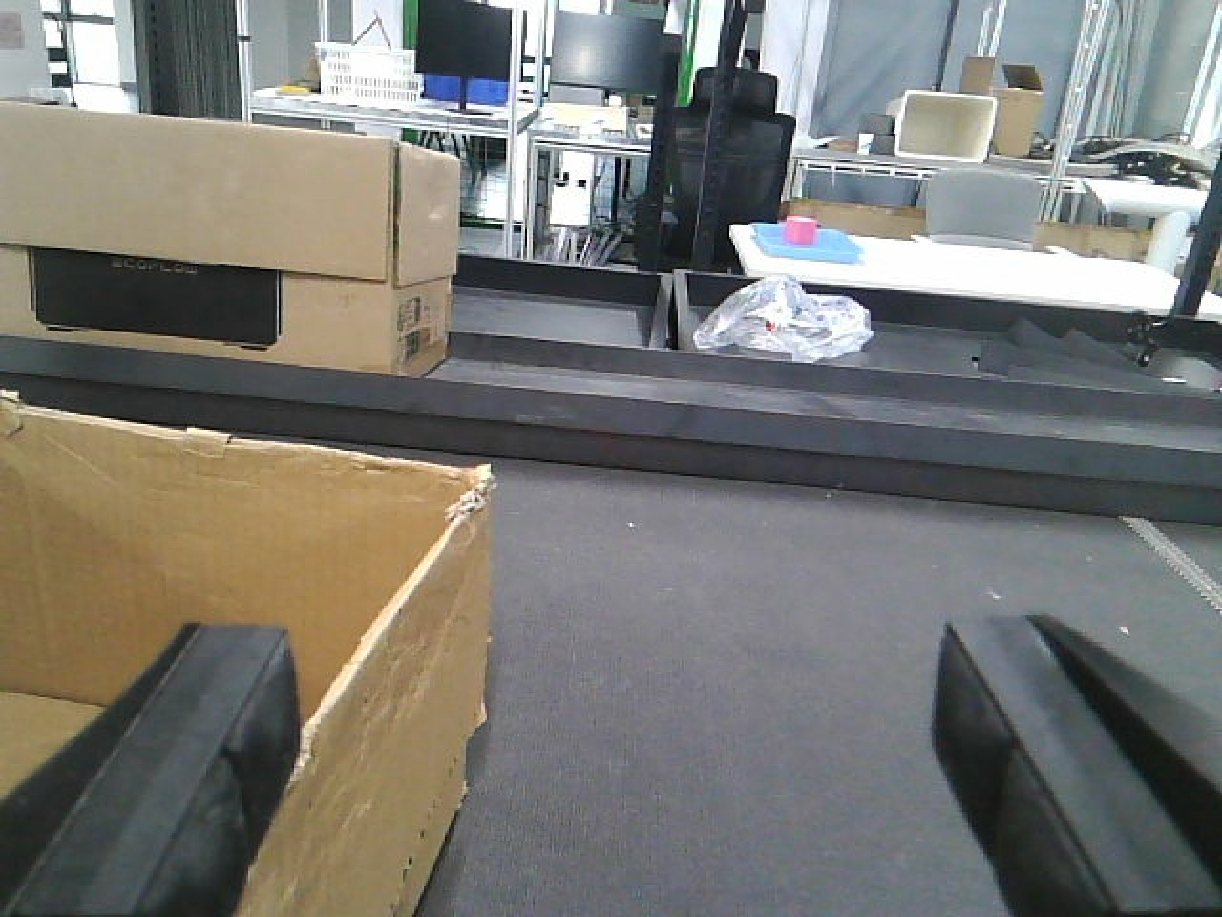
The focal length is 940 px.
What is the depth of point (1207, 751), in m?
0.08
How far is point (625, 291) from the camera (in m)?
1.83
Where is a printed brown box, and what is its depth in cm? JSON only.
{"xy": [212, 230], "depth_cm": 89.4}
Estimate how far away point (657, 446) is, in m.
0.93
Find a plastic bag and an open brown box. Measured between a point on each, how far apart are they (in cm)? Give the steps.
Plastic bag: pixel (783, 318), depth ~ 164.5 cm
Open brown box: pixel (231, 554), depth ~ 50.4 cm
Offset in the image plane ~ 56.8 cm
Depth offset = 164.5 - 50.4 = 114.1 cm
Distance = sqrt(offset in the image plane**2 + depth offset**2) = sqrt(56.8**2 + 114.1**2) = 127.5 cm
